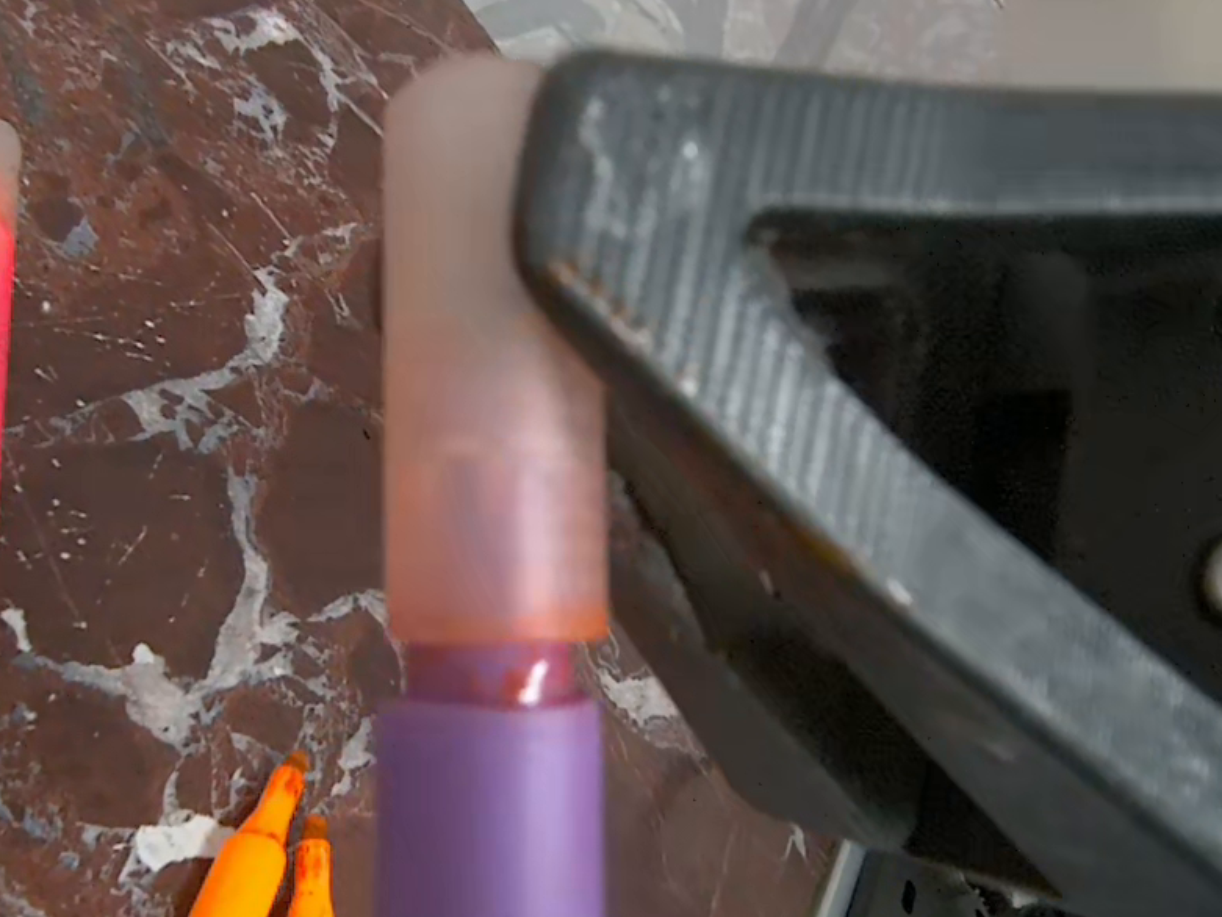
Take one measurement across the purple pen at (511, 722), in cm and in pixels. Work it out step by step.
Physical size ≈ 1.3 cm
Edges: (377, 723), (598, 722)
Size in the image = sqrt((598 - 377)^2 + (723 - 722)^2) = 221 px
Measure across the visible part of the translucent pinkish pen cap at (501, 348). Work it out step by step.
Physical size ≈ 1.2 cm
Edges: (384, 350), (567, 348)
Size in the image = sqrt((567 - 384)^2 + (350 - 348)^2) = 183 px
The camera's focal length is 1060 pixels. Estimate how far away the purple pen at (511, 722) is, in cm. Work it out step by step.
Distance from the camera = focal length * physical size / size in the image = 1060 * 1.3 / 221 = 6.2 cm
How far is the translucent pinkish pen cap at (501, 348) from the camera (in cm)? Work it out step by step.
Distance from the camera = focal length * physical size / size in the image = 1060 * 1.2 / 183 = 7.0 cm
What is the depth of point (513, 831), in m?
0.061
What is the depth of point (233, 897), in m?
0.223
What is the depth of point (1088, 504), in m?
0.091
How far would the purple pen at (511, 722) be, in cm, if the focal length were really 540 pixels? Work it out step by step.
Distance from the camera = focal length * physical size / size in the image = 540 * 1.3 / 221 = 3.2 cm
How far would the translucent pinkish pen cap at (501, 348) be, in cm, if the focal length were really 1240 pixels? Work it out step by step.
Distance from the camera = focal length * physical size / size in the image = 1240 * 1.2 / 183 = 8.1 cm
